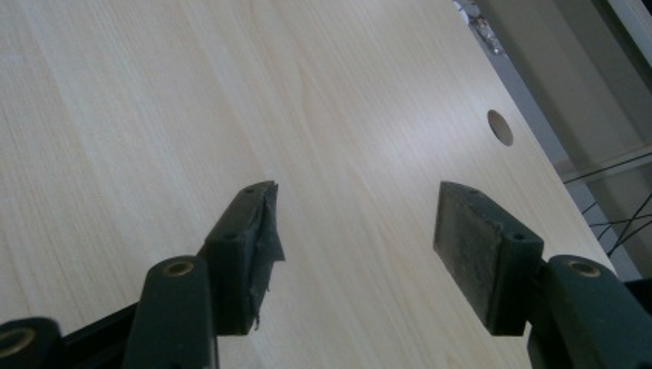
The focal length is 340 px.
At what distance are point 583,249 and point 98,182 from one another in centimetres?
51.4

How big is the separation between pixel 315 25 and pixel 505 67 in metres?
0.963

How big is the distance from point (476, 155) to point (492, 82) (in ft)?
0.513

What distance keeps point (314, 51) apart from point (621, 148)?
1142mm

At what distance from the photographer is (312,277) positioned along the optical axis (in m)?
0.196

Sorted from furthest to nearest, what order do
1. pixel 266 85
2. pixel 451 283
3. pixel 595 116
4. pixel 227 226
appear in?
pixel 595 116 > pixel 451 283 > pixel 266 85 > pixel 227 226

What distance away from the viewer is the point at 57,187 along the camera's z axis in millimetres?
143

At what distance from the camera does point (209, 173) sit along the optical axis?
0.184m

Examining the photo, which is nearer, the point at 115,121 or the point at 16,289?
the point at 16,289

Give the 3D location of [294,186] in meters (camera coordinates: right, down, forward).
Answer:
(-0.020, 0.001, 0.212)

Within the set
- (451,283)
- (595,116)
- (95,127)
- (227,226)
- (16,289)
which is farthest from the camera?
(595,116)

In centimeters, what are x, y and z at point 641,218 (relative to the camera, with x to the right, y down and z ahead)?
(104.5, 11.3, 110.6)

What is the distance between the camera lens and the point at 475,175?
0.338 meters

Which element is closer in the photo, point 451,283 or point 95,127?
point 95,127

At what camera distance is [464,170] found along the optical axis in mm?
330

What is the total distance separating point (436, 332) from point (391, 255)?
62 millimetres

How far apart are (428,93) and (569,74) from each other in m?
0.908

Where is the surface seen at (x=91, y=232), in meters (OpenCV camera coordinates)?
(-0.101, 0.021, 0.144)

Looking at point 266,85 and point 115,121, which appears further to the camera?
point 266,85

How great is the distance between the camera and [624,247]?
46.61 inches

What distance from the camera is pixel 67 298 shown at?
0.132 m

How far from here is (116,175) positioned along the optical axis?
15.8 cm

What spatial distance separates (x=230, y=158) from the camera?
0.637ft
